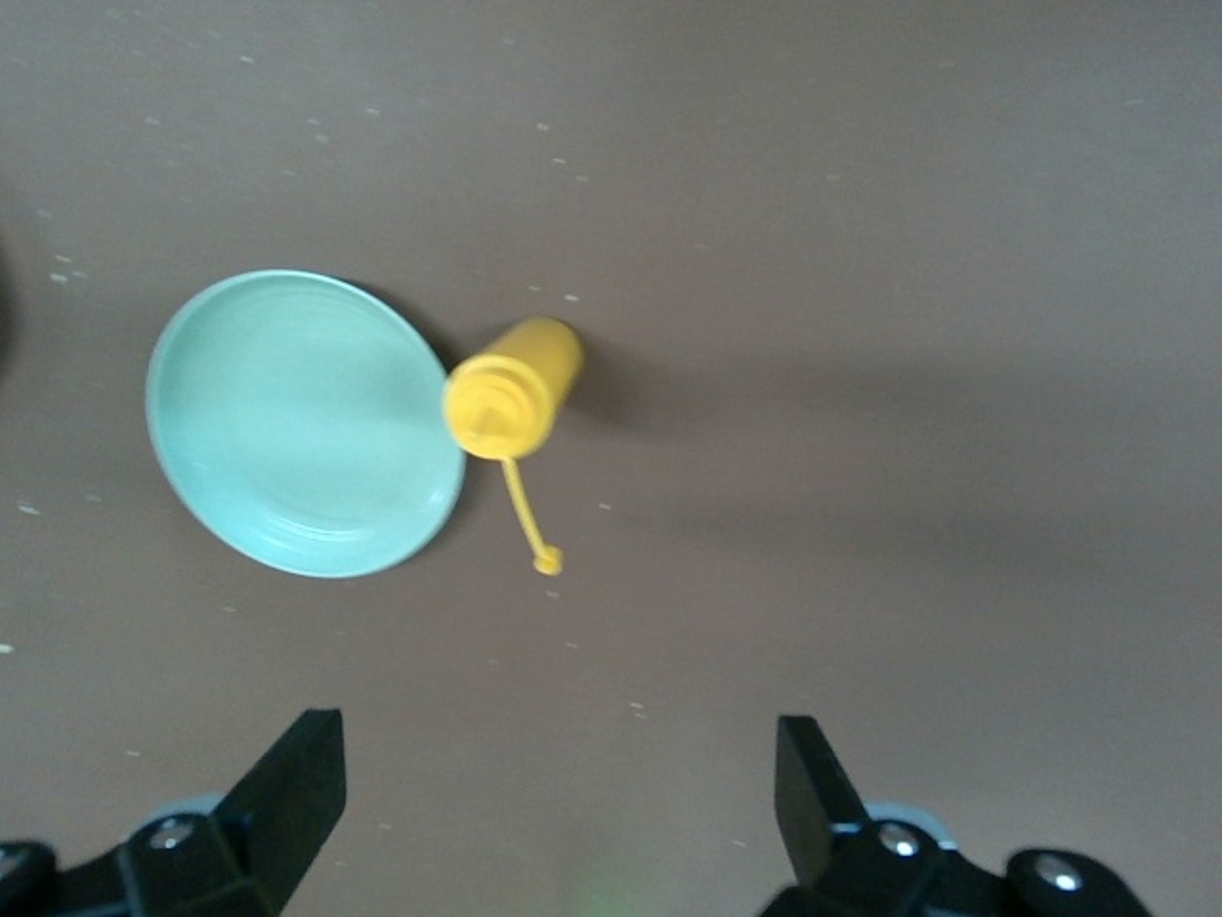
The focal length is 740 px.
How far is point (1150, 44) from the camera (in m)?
0.382
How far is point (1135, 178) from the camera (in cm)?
40.3
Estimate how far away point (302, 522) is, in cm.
49.7
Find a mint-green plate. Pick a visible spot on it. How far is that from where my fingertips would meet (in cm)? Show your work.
Where the fingertips would meet: pixel (567, 731), depth ≈ 16.4 cm
Mint-green plate: pixel (298, 430), depth ≈ 47.7 cm
Forward = object depth - fingertip depth = 47.7 - 16.4 = 31.3 cm
Right of the fingertips ≈ -19.5 cm
Down from the fingertips ≈ -8.0 cm
Total distance = √(forward² + right² + down²) = √(31.3² + (-19.5)² + (-8.0)²) = 37.7 cm
